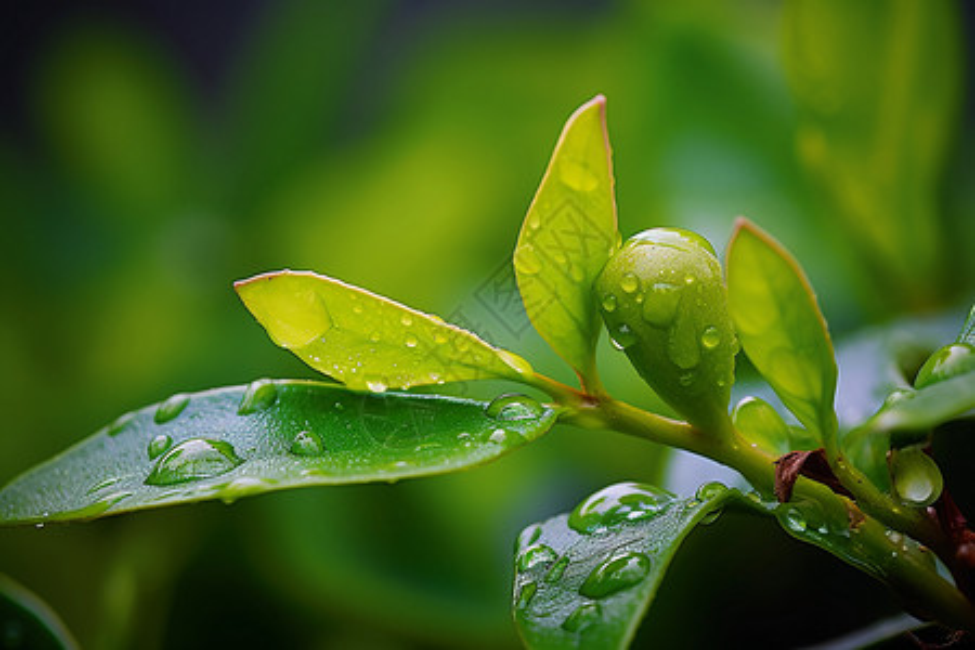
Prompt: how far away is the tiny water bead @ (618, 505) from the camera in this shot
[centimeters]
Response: 10.5 centimeters.

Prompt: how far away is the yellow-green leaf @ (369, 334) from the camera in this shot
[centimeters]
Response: 10.1 centimeters.

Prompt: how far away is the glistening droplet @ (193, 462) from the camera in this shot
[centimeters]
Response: 9.9 centimeters.

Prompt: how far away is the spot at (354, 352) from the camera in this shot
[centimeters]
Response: 10.1 centimeters.

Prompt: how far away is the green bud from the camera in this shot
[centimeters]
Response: 9.7 centimeters.

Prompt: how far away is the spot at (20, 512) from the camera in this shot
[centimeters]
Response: 10.2 centimeters.

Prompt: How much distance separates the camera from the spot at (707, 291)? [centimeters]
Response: 9.8 centimeters.

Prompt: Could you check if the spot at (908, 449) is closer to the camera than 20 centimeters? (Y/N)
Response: Y.

